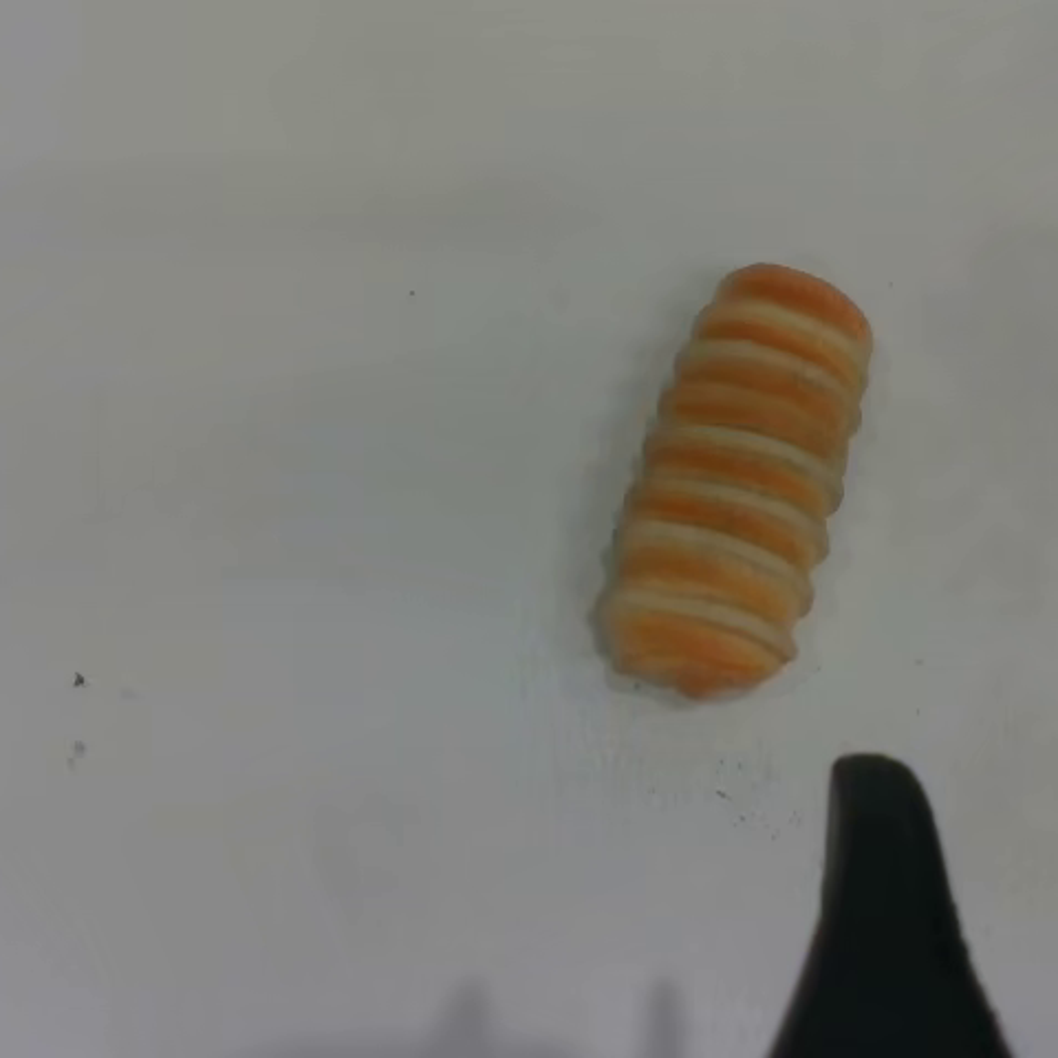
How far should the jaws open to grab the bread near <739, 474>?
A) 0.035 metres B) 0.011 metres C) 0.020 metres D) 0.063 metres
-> D)
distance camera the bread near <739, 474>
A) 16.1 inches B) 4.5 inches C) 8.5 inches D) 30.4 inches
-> A)
